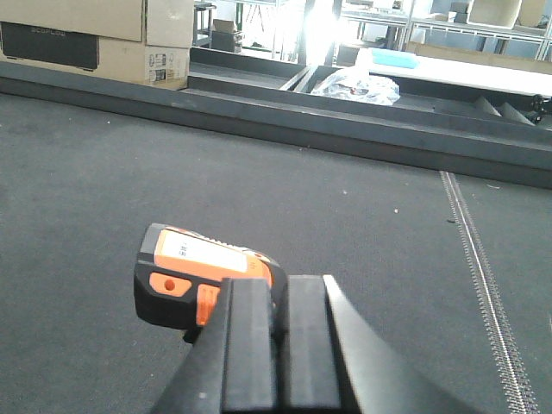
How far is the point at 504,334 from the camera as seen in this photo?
49.4 cm

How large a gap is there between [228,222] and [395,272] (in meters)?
0.250

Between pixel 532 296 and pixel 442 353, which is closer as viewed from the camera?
pixel 442 353

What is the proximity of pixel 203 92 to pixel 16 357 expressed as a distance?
0.929 meters

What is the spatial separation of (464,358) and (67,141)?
2.539 ft

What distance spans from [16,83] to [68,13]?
0.225m

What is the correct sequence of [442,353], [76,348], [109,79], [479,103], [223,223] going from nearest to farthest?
[76,348], [442,353], [223,223], [109,79], [479,103]

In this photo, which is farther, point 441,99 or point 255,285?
point 441,99

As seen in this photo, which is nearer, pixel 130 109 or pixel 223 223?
pixel 223 223

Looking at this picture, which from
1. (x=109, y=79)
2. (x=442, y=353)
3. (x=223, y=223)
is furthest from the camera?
(x=109, y=79)

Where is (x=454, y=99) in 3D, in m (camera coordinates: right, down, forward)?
(0.761, -0.397, 1.828)

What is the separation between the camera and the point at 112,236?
0.587m

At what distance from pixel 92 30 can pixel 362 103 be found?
668 mm

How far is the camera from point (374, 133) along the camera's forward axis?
88.2 cm

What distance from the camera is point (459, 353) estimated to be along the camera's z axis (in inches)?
18.21

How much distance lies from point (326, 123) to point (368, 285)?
1.442 feet

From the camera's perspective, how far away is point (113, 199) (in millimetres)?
673

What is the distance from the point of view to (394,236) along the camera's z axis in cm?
65.3

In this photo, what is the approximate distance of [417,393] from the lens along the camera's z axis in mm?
72

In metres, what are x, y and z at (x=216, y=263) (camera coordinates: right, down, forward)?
(-0.038, 0.046, 0.278)

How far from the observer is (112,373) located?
1.316ft

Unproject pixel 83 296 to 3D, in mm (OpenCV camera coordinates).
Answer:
(-216, 116, 485)

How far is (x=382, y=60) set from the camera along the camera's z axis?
211.6cm
